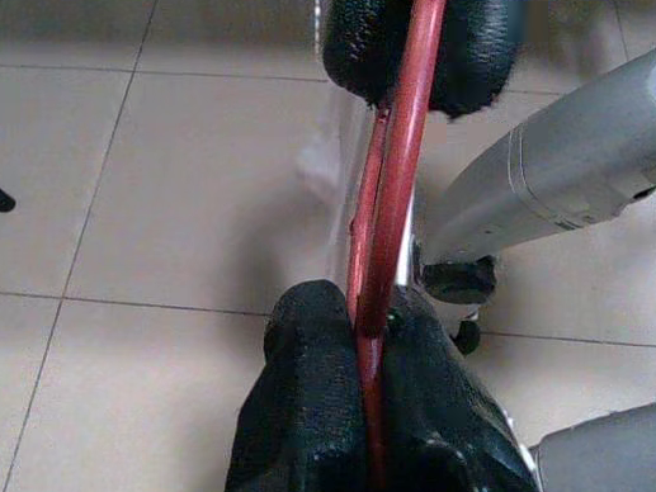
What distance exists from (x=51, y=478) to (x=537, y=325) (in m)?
0.832

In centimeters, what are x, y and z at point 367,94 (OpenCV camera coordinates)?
(0.6, -2.3, 8.1)

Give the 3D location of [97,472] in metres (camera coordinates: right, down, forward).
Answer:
(-0.359, 0.352, 0.777)

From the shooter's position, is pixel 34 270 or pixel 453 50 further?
pixel 34 270

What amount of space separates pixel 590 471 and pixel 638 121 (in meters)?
0.214

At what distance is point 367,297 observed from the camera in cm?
7.0

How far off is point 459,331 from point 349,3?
75.0 centimetres

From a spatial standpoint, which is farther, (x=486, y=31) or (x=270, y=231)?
(x=270, y=231)

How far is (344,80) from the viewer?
81 millimetres

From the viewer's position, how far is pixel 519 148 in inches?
16.33

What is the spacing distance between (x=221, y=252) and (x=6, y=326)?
0.392m

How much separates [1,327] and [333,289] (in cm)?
98.3

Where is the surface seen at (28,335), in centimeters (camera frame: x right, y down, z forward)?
(-51.8, 15.5, 86.8)

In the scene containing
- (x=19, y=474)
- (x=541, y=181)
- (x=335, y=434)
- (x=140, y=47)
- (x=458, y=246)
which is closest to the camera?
(x=335, y=434)

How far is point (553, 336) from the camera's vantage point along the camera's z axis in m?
0.896

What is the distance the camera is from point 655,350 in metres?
0.888

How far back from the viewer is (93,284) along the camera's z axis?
0.907m

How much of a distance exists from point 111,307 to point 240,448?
35.69 inches

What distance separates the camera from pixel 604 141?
352 millimetres

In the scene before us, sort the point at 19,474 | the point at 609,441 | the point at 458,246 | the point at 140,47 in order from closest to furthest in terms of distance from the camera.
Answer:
the point at 609,441 < the point at 458,246 < the point at 19,474 < the point at 140,47

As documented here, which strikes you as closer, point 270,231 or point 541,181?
point 541,181

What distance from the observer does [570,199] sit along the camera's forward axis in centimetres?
39.5

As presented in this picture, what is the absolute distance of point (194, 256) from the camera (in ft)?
3.073
